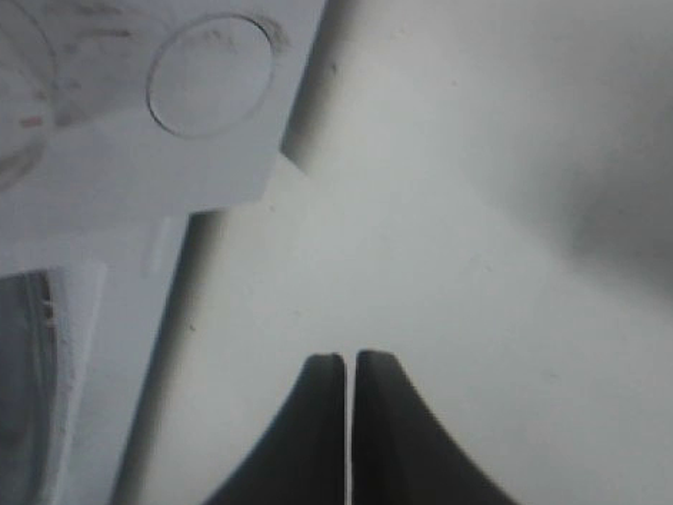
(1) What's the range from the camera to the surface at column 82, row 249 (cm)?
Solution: 19.7 cm.
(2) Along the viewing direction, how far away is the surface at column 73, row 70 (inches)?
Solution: 6.2 in.
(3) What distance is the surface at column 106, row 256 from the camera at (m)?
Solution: 0.205 m.
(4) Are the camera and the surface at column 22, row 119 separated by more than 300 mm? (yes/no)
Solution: No.
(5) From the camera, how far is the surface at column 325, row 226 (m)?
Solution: 0.229 m.
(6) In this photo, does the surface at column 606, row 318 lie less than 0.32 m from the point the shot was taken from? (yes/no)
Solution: Yes.
